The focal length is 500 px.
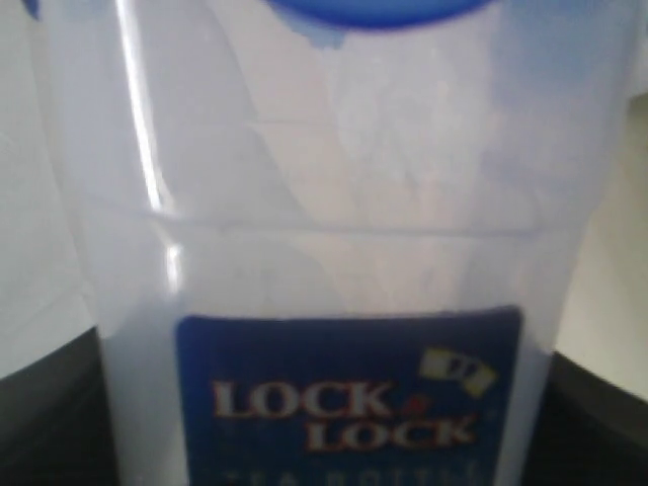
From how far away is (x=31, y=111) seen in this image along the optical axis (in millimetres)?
367

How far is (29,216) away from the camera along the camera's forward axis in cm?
36.0

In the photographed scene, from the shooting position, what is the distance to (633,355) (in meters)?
0.178

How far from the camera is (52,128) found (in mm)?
371

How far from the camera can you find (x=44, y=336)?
1.168ft

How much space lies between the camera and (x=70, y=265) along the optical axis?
0.367 m

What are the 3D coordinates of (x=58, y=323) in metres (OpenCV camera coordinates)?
(-0.189, 0.074, 0.361)

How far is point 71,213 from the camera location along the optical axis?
37.1 cm

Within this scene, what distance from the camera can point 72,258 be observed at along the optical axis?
368 mm

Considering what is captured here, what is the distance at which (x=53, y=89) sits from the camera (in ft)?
1.219

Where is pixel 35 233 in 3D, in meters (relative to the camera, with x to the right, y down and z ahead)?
(-0.205, 0.010, 0.361)
